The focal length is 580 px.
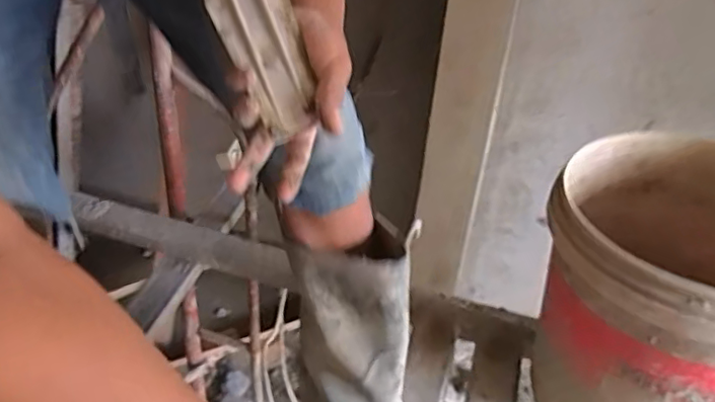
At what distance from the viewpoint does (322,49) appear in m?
0.487

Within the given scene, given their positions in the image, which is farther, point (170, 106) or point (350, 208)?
point (170, 106)

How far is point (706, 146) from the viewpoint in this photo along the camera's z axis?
0.834 m

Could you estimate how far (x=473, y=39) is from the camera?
1.290 metres

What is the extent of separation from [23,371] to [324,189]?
39.5cm

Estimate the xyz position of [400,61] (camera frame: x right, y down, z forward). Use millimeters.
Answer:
(95, -327, 1339)

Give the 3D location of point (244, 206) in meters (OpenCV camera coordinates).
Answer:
(-0.252, 0.008, 1.273)

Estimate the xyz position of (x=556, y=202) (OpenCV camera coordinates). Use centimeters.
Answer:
(23.7, -0.3, 74.8)

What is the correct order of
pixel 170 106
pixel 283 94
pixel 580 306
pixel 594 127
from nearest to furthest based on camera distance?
1. pixel 283 94
2. pixel 580 306
3. pixel 170 106
4. pixel 594 127

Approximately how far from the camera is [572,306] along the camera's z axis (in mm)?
768

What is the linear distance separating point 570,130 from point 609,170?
715mm

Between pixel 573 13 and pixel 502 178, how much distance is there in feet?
1.678

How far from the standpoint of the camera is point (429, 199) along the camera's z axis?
1520 mm

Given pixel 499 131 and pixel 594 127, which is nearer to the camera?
pixel 594 127

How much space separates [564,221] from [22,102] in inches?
24.31

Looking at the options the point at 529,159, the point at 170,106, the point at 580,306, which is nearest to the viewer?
the point at 580,306

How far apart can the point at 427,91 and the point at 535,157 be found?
1.549 feet

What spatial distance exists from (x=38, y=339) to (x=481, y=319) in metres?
0.909

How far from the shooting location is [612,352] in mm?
737

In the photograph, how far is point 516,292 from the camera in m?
1.953

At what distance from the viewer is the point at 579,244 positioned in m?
0.698

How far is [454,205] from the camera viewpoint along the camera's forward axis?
1465mm

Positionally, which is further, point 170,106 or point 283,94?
point 170,106
